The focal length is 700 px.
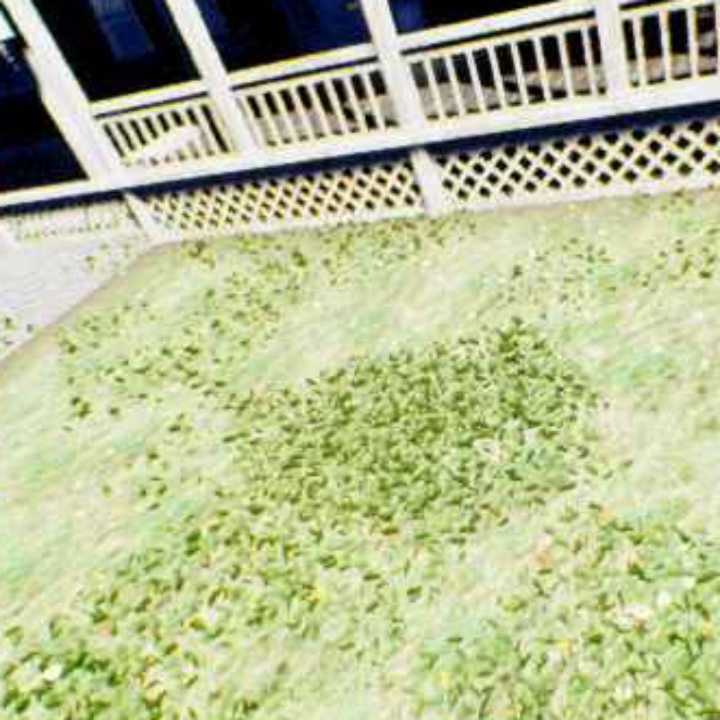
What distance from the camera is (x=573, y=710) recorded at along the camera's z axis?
3217 mm

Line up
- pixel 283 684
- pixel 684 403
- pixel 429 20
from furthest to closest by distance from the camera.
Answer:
pixel 429 20 > pixel 684 403 > pixel 283 684

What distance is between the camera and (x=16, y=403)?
8.64m

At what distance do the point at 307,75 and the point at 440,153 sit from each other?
554 centimetres

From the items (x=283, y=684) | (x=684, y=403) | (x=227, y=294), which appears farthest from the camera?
(x=227, y=294)

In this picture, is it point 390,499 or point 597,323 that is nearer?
point 390,499

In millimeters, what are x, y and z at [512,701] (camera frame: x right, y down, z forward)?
(788, 1764, 3430)

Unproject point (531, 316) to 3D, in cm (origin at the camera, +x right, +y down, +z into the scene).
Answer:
(161, -40, 631)

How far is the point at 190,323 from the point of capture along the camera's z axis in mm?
8882

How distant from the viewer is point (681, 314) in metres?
5.54

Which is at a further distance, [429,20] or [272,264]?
[429,20]

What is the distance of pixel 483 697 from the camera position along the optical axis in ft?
11.6

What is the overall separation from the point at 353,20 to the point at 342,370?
7898 millimetres

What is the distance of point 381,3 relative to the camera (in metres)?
7.84

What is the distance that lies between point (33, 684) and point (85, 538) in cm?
131

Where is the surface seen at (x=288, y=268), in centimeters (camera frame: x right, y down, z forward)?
(-83, -115, 927)

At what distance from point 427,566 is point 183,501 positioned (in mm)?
2349

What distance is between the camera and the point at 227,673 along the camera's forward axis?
434cm

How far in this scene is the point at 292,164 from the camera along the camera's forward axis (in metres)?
9.72

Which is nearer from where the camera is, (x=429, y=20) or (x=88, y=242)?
(x=429, y=20)

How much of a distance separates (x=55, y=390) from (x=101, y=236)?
517 centimetres

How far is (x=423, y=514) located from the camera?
477cm

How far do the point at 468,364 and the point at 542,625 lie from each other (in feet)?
8.88
